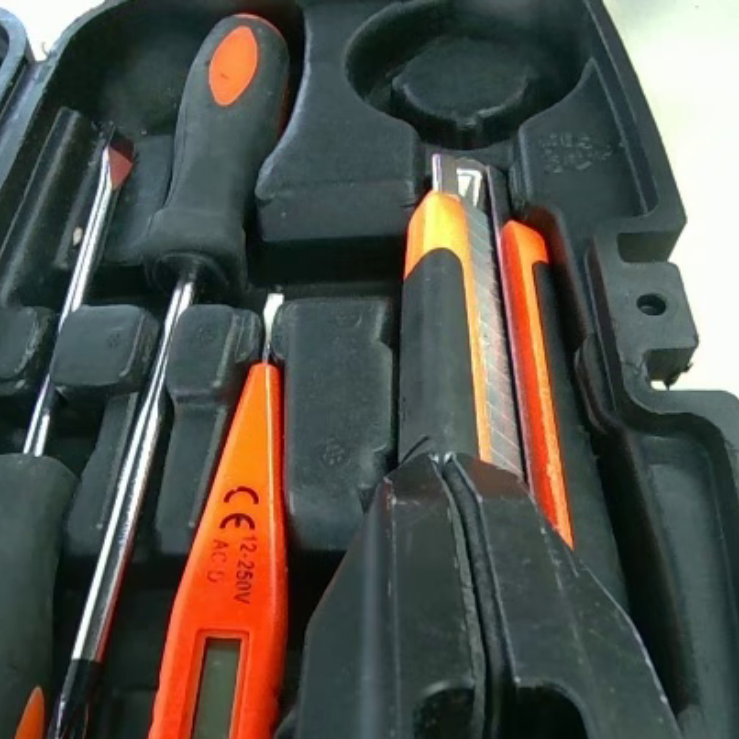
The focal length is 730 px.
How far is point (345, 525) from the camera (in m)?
0.118
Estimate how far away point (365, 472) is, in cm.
12.0
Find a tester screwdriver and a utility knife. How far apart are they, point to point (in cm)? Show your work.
Tester screwdriver: pixel (215, 681), depth ≈ 10.5 cm
Utility knife: pixel (466, 332), depth ≈ 12.6 cm
Difference across the image ≈ 6.6 cm
Depth difference = 12.6 - 10.5 = 2.1 cm
Distance = sqrt(difference across the image^2 + depth difference^2) = sqrt(6.6^2 + 2.1^2) = 6.9 cm
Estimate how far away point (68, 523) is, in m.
0.126
